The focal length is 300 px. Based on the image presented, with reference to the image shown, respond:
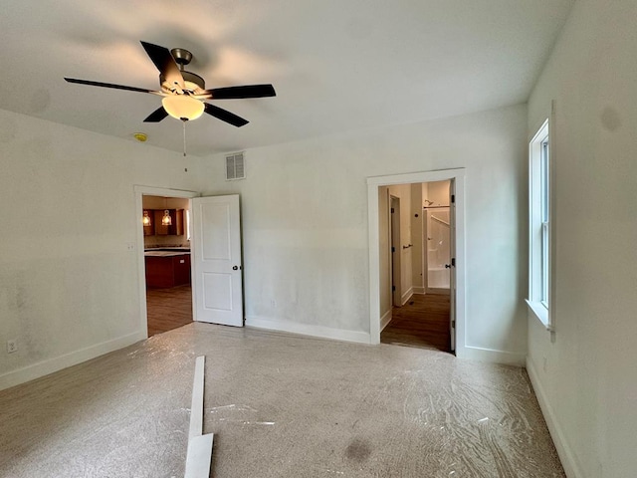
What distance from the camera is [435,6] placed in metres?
1.63

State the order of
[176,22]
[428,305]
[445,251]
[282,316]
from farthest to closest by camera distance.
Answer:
[445,251]
[428,305]
[282,316]
[176,22]

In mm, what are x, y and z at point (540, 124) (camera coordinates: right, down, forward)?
(1770, -907, 2424)

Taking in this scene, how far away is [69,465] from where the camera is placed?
1892 millimetres

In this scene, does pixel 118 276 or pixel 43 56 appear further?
pixel 118 276

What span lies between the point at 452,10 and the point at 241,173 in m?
3.46

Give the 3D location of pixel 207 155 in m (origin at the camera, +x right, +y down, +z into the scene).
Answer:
(-1.76, -1.32, 4.83)

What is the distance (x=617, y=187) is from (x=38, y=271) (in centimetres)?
453

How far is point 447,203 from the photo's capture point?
6855 mm

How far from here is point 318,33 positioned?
1.84 m

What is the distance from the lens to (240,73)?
2297 mm

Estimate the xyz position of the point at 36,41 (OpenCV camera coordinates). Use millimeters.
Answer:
(-1724, -1207, 1861)

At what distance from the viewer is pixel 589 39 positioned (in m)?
1.46

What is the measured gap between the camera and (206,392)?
270 centimetres

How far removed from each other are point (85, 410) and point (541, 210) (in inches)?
167

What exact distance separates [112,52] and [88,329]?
3.03 meters

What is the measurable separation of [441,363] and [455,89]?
2.65 metres

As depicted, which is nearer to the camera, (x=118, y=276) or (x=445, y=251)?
(x=118, y=276)

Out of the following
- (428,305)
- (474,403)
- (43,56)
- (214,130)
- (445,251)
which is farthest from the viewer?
(445,251)

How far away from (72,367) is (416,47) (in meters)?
4.43

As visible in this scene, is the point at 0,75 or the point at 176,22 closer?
the point at 176,22

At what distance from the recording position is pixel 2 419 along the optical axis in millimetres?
2371

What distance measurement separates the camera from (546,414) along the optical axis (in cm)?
216
